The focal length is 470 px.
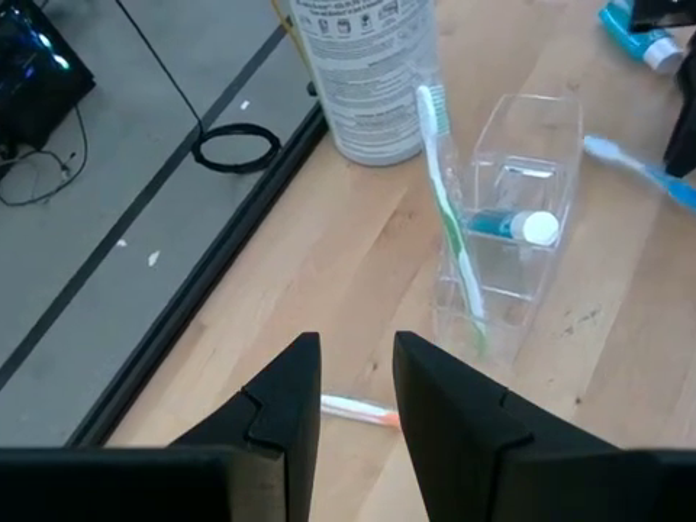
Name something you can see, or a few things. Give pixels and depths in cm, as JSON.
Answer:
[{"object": "teal toothpaste tube", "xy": [502, 225], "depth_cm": 33.6}, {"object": "green toothbrush", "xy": [451, 218], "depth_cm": 29.6}]

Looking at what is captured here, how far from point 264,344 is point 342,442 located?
104 millimetres

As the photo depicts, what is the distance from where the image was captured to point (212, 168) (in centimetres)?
168.8

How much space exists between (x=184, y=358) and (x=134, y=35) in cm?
250.6

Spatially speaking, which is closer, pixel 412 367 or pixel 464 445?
pixel 464 445

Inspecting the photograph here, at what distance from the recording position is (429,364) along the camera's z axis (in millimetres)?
88

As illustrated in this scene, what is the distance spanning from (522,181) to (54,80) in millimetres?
2344

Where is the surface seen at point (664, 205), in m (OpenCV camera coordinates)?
(0.240, -0.042, 0.375)

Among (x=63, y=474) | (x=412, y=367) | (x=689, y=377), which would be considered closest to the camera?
(x=63, y=474)

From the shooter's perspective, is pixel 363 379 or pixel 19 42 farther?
pixel 19 42

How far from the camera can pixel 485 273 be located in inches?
14.90

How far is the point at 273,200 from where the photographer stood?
0.458 meters

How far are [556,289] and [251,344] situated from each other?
0.796ft

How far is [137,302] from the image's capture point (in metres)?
1.498

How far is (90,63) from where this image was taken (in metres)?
2.312

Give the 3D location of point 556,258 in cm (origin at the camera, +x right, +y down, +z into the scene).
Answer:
(15.8, -0.2, 37.3)

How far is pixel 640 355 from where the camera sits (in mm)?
327

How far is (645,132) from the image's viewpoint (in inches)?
16.12
